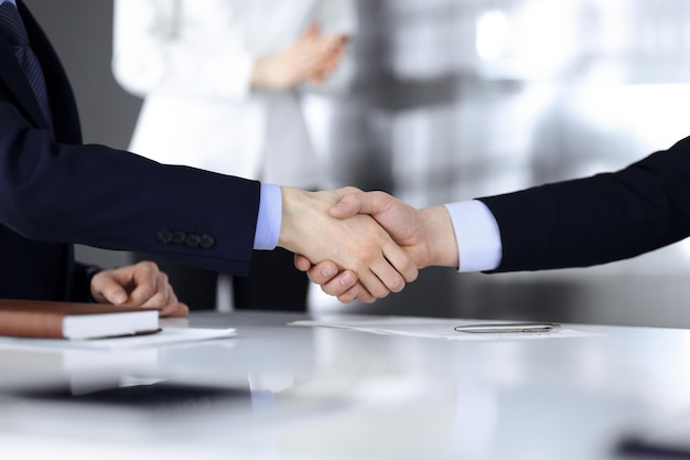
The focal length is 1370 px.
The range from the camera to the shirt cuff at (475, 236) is 5 feet.
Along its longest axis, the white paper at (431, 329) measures 1 foot.
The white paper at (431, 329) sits 5 feet from the camera.
